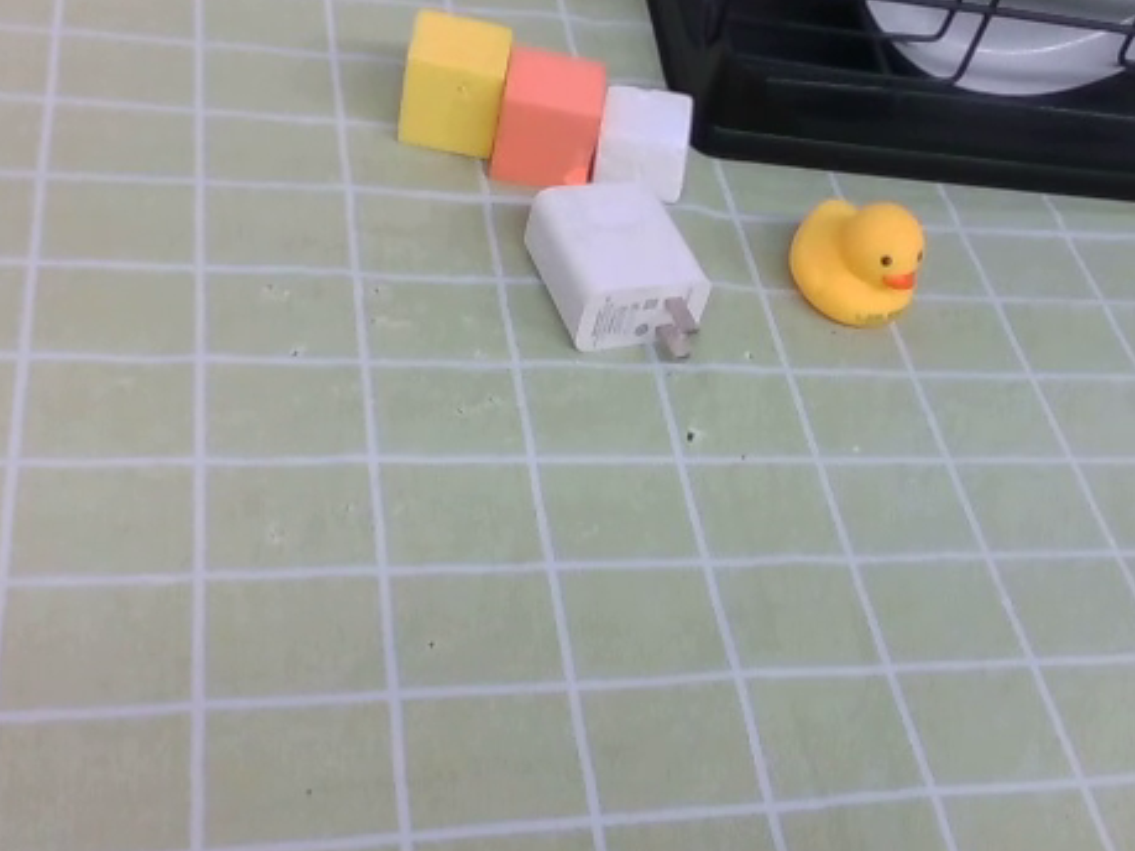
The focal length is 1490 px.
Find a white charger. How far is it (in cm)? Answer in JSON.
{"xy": [619, 270], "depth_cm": 48.5}
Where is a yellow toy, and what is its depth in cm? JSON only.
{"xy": [453, 75], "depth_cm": 52.4}
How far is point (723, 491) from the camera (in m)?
0.468
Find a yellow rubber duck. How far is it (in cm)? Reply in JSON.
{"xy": [856, 258], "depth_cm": 52.3}
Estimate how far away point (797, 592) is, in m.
0.449
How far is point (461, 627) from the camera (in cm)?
41.0
